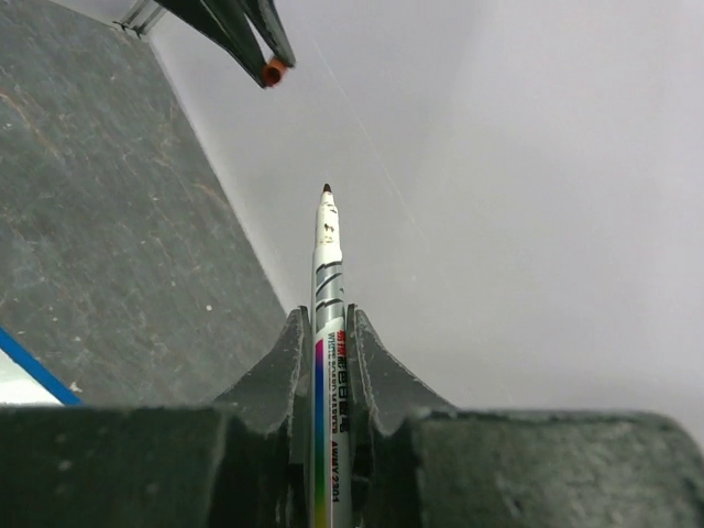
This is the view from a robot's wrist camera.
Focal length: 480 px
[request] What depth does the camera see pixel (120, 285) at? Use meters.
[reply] roughly 0.491m
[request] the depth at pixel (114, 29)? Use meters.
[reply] roughly 0.710m
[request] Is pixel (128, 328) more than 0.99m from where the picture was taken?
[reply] no
